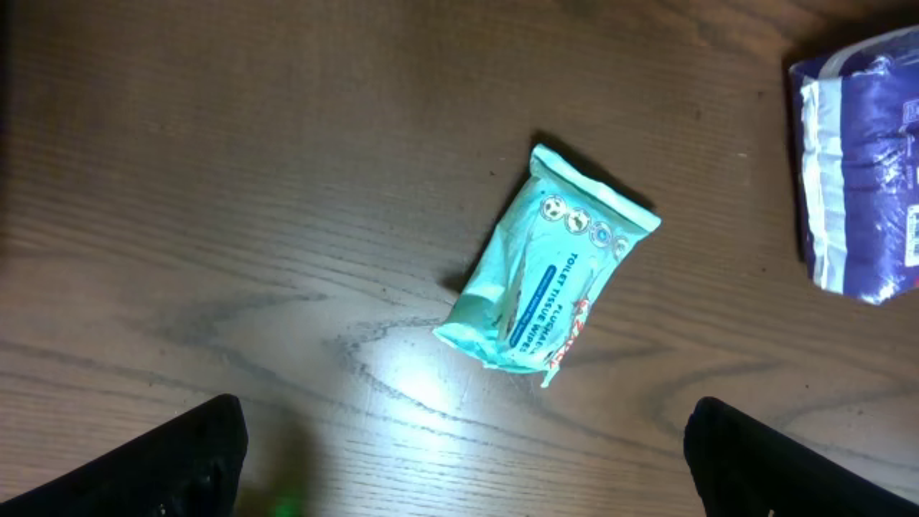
Question: How far ahead, along the approach direction, is the teal wipes pack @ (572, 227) from the gripper fingers in millimetres? No need to be exact.
Answer: 157

Question: How much left-right adjustment before the fingers are lined up with the teal wipes pack in millimetres? No need to be exact.
Answer: 57 right

